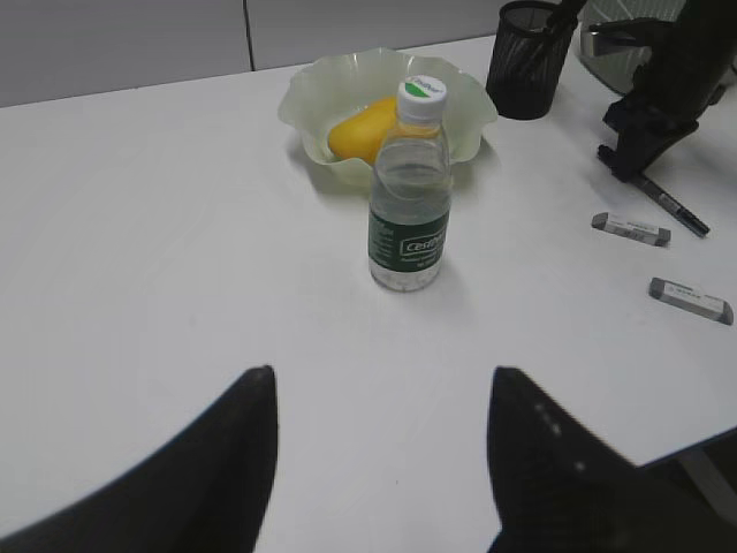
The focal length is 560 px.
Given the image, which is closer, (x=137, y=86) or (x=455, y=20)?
(x=137, y=86)

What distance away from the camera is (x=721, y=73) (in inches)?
17.92

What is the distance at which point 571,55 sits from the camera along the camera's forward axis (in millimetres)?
745

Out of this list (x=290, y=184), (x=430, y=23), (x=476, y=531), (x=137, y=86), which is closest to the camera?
(x=476, y=531)

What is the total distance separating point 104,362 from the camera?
1.326 ft

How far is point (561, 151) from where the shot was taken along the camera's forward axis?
0.601 m

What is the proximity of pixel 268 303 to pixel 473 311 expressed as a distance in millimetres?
162

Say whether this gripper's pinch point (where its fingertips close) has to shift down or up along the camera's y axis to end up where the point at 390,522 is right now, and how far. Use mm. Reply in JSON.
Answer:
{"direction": "down", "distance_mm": 121}

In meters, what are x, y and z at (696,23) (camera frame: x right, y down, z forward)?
(0.252, -0.179, 0.439)

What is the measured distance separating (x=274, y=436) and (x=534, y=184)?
49.2cm

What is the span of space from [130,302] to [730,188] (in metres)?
0.569

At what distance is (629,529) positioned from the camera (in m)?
0.065

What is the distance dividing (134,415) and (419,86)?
0.282 m

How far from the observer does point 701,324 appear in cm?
44.9

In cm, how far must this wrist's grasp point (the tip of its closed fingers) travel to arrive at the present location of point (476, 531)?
25.5

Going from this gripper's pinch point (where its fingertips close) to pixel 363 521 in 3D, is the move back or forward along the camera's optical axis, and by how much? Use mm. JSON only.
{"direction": "forward", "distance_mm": 215}

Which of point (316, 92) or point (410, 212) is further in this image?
point (316, 92)

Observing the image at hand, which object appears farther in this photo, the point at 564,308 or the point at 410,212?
the point at 564,308

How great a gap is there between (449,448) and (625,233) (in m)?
0.271

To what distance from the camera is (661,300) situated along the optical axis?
46.2 cm

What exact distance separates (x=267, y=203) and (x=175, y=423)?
0.735 feet

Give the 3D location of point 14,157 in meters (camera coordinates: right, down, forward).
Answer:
(-0.348, -0.097, 0.562)

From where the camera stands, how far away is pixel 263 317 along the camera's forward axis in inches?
17.15

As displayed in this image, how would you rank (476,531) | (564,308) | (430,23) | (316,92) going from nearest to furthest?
(476,531)
(564,308)
(316,92)
(430,23)

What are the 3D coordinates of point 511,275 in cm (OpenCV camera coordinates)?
(12.0, 1.7, 47.5)

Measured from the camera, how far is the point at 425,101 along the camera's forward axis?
1.132 feet

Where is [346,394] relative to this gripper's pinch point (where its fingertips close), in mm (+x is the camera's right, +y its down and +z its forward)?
(-18, 60, 272)
